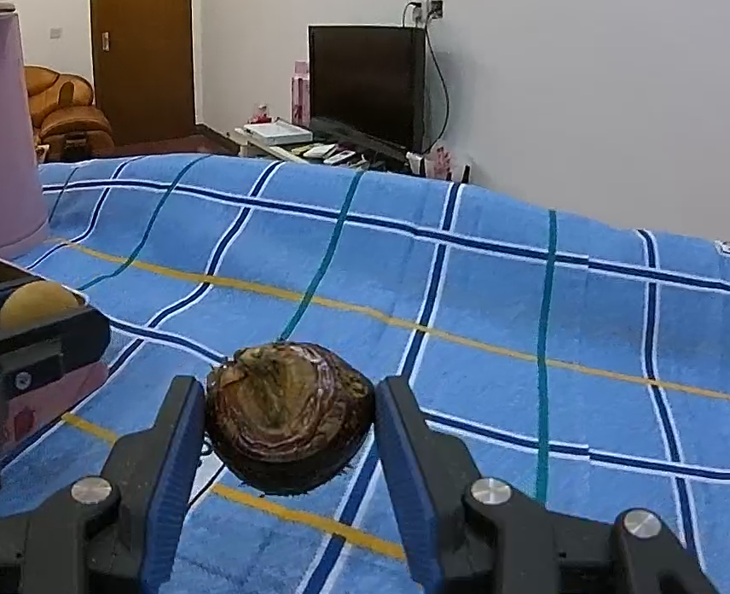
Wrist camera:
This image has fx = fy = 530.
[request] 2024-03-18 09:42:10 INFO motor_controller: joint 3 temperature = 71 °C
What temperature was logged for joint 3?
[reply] The logged temperature for joint 3 was 71 °C.
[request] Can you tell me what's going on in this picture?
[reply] A gripper is holding a round, dark brown, rough-skinned object over a blue checked cloth, with a black screen, a door and a brown leather seat in the room behind.
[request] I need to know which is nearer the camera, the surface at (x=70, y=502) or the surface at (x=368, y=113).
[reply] the surface at (x=70, y=502)
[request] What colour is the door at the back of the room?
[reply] The door is brown.
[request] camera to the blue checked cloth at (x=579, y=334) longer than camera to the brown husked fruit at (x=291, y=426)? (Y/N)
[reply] Y
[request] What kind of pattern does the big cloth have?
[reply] It has a checked pattern of crossing lines and stripes.
